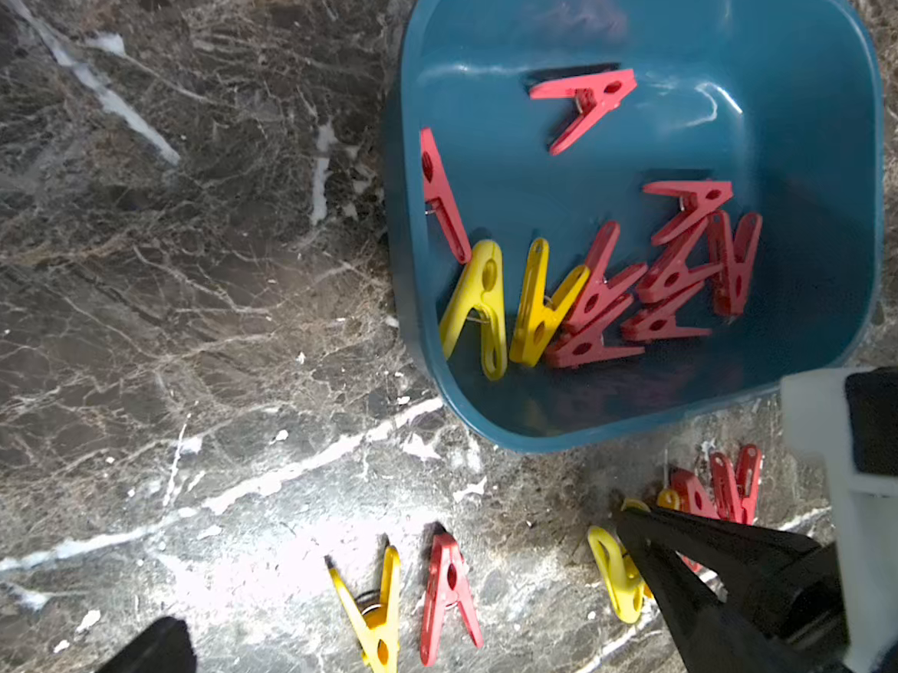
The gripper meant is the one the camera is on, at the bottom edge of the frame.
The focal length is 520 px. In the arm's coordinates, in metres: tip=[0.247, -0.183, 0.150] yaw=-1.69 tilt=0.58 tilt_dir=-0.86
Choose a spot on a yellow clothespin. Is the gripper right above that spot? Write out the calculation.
Yellow clothespin: at (615, 573)
Where the gripper would land: (307, 454)
Gap right in the picture ≈ 0.152 m
Gap up in the picture ≈ -0.070 m
Picture right, in the arm's axes = (cos(yaw), sin(yaw)) = (cos(-1.69), sin(-1.69)) = (-0.119, -0.993)
Picture up, in the arm's axes = (-sin(yaw), cos(yaw)) = (0.993, -0.119)
Move = gap right × picture right + gap up × picture up = 0.152 × (-0.119, -0.993) + (-0.070) × (0.993, -0.119) = (-0.088, -0.143) m
Goal = tip + move = (0.247, -0.183) + (-0.088, -0.143) = (0.159, -0.326) m
Length of the move = √((-0.088)² + (-0.143)²) = 0.168 m
Lined up (within 0.02 m)? 0.168 ≥ 0.02, so no
